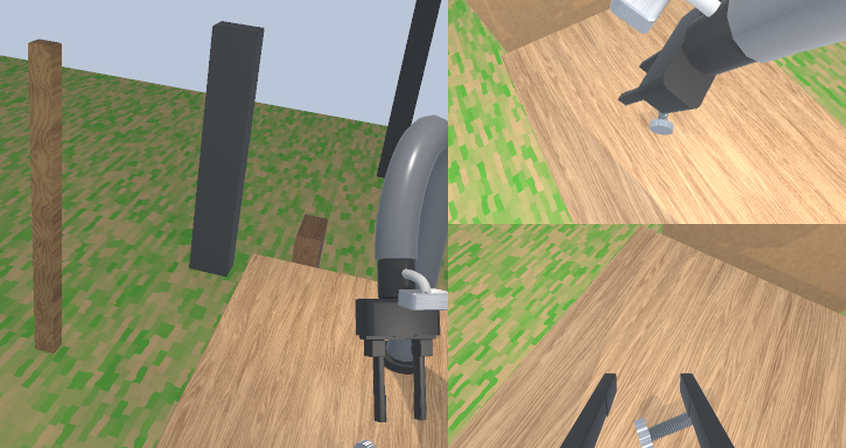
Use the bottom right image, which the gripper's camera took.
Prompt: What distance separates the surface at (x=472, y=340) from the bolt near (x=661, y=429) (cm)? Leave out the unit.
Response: 131.5

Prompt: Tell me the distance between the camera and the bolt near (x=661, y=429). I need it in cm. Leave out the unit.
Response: 26.3

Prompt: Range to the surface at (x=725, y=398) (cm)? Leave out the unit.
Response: 31.5

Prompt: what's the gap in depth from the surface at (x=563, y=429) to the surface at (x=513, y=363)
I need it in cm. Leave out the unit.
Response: 77.4

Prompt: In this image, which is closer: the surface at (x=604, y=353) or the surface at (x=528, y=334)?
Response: surface at (x=604, y=353)

